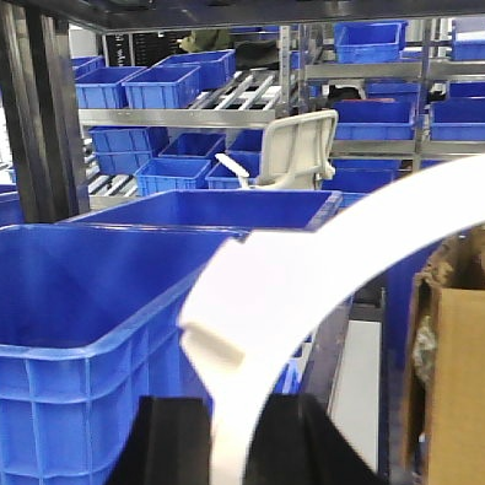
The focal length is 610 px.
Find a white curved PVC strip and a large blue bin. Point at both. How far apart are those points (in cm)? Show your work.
White curved PVC strip: pixel (265, 291), depth ~ 10.3 cm
Large blue bin: pixel (186, 209), depth ~ 118.9 cm
Offset in the image plane ~ 15.5 cm
Depth offset = 118.9 - 10.3 = 108.6 cm
Straight-line distance = sqrt(offset in the image plane**2 + depth offset**2) = sqrt(15.5**2 + 108.6**2) = 109.7 cm
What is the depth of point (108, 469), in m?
0.382
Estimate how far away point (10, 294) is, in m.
0.768
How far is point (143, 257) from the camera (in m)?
0.755
